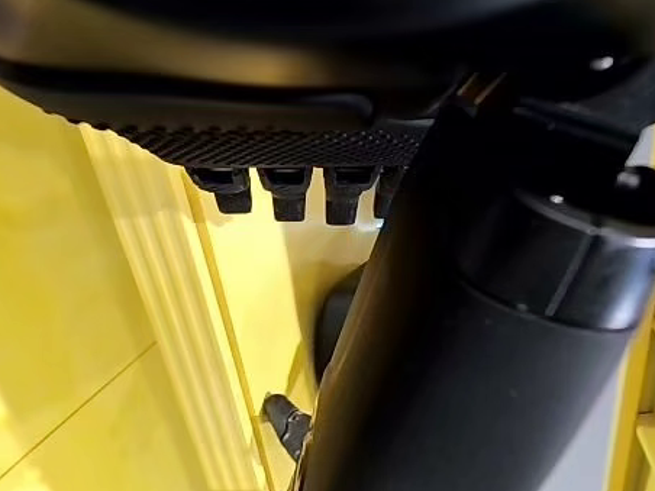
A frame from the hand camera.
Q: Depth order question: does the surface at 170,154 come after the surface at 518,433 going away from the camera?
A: Yes
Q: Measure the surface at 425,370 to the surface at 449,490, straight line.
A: 0.7 inches
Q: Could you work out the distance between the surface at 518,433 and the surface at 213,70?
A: 2.7 inches
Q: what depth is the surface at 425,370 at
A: 2.7 inches
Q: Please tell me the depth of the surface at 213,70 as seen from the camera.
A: 2.5 inches
